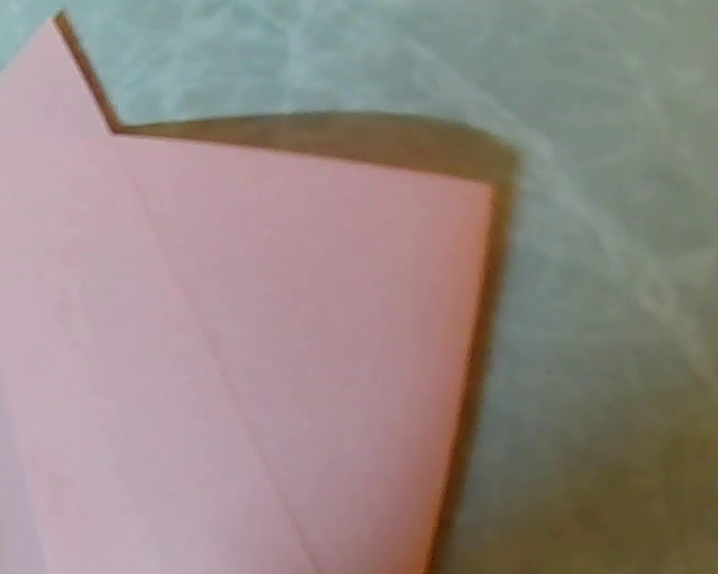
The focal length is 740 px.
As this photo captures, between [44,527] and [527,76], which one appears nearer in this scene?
[527,76]

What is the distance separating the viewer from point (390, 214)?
0.066 meters

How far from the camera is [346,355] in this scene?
0.227ft

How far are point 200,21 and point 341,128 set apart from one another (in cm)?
2.1

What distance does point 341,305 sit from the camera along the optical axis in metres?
0.069

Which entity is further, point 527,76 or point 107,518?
point 107,518

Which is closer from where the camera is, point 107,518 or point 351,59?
point 351,59

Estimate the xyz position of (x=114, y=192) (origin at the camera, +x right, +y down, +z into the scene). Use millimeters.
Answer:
(-27, -12, 81)

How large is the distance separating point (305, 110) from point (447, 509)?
0.040 meters

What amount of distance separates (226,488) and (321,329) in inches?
0.86

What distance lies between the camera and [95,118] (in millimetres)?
81

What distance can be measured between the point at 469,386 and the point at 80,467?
2.09 inches

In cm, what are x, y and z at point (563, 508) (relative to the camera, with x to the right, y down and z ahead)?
(1.9, 1.9, 6.1)

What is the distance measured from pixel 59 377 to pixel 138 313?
0.055 feet

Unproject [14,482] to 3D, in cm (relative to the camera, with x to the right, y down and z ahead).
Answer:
(-5.0, 2.7, 9.5)

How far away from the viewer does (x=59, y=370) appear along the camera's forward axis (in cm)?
8.7

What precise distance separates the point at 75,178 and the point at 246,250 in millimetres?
27

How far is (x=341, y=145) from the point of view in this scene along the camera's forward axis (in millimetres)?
68

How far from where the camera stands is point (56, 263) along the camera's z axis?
0.283ft

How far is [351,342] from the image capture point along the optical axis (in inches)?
2.72

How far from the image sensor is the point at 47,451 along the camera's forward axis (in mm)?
90
